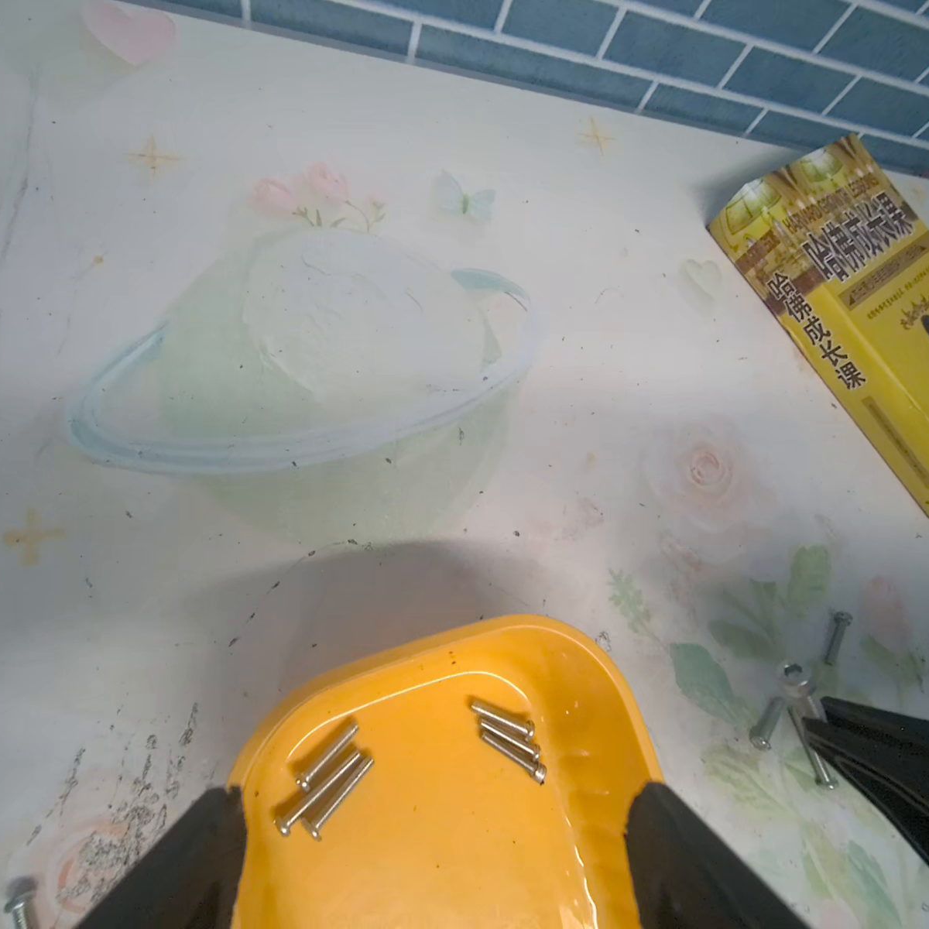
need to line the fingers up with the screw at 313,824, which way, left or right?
left
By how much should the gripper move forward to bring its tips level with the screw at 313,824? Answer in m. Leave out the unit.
0.08
